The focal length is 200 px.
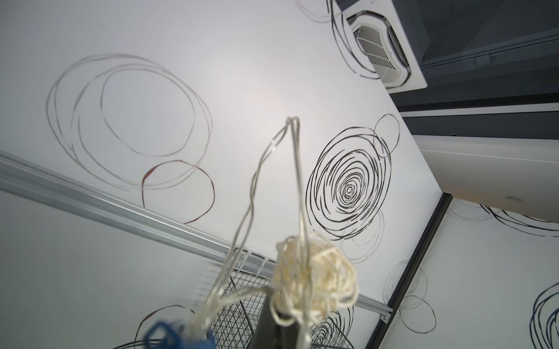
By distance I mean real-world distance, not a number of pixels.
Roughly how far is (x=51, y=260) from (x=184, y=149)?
24.8cm

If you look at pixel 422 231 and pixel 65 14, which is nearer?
pixel 65 14

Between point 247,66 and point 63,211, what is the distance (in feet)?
1.18

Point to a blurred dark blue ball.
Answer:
(164, 335)

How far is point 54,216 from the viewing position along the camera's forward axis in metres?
0.29

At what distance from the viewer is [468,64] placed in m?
1.79

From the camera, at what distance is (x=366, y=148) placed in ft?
1.79

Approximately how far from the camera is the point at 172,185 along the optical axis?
34.6cm

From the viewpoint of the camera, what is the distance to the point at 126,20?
0.27m

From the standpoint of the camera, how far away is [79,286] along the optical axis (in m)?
0.32

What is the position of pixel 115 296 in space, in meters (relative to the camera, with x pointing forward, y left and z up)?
(0.347, 0.288, -0.200)

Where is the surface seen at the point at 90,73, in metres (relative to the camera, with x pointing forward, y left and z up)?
(0.266, 0.255, 0.132)

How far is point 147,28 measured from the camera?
11.09 inches

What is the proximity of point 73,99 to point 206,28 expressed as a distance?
211 millimetres

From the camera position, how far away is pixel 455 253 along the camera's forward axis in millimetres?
747

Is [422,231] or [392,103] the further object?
[422,231]

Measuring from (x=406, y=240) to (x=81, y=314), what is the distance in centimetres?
94.4

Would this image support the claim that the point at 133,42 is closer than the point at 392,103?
Yes
